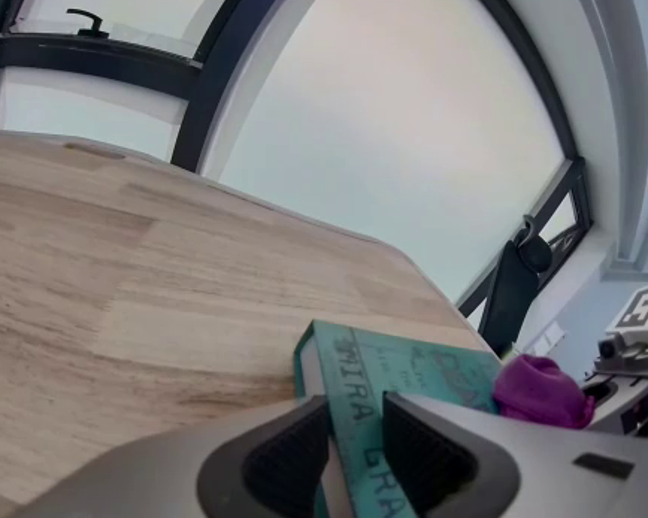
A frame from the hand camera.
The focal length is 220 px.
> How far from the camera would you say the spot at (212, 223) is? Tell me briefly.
Looks like 253 millimeters.
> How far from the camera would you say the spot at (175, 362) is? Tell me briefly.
Looks like 107 millimeters.
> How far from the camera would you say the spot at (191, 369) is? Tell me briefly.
Looks like 108 millimeters.
